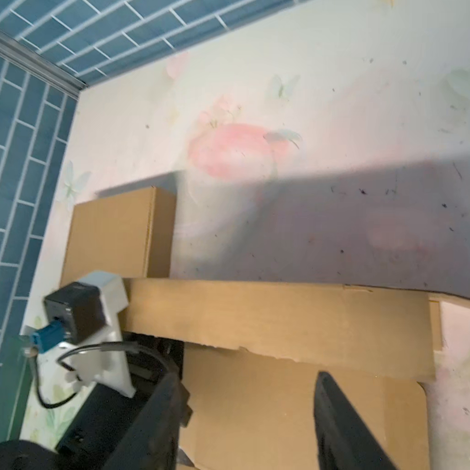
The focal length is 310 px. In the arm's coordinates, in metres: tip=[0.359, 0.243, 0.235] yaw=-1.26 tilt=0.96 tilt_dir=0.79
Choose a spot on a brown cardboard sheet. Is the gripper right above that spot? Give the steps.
Brown cardboard sheet: pixel (324, 324)
Where the gripper would land: (333, 363)
Offset right in the image ≈ -0.003 m
Offset up in the image ≈ 0.019 m
Image right, in the arm's axes = (cos(yaw), sin(yaw)) = (cos(-1.26), sin(-1.26)) = (0.306, -0.952)
Image up, in the arm's axes = (-sin(yaw), cos(yaw)) = (0.952, 0.306)
Move = offset right · image right + offset up · image up = -0.003 · (0.306, -0.952) + 0.019 · (0.952, 0.306) = (0.017, 0.009) m
Goal = tip + move = (0.359, 0.243) + (0.017, 0.009) = (0.376, 0.252) m
Distance to move = √(0.017² + 0.009²) = 0.019 m
Lined up (within 0.02 m)? 0.019 < 0.02, so yes
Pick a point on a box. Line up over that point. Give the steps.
Box: pixel (269, 333)
Where the gripper would land: (333, 363)
Offset right in the image ≈ -0.037 m
Offset up in the image ≈ 0.014 m
Image right, in the arm's axes = (cos(yaw), sin(yaw)) = (cos(-1.26), sin(-1.26)) = (0.306, -0.952)
Image up, in the arm's axes = (-sin(yaw), cos(yaw)) = (0.952, 0.306)
Move = offset right · image right + offset up · image up = -0.037 · (0.306, -0.952) + 0.014 · (0.952, 0.306) = (0.002, 0.040) m
Goal = tip + move = (0.359, 0.243) + (0.002, 0.040) = (0.361, 0.283) m
Distance to move = √(0.002² + 0.040²) = 0.040 m
Already lined up (within 0.02 m)? 0.040 ≥ 0.02, so no
